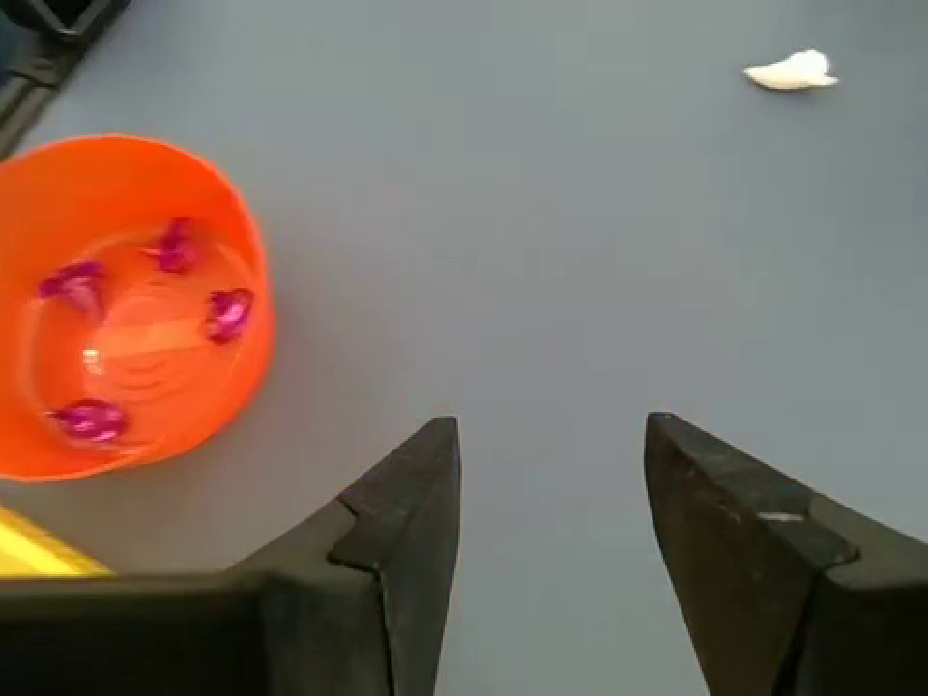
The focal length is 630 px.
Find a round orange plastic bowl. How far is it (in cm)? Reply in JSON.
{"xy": [0, 354], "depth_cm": 22.5}
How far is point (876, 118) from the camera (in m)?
0.28
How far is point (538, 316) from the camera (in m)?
0.24
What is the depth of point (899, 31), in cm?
29.1
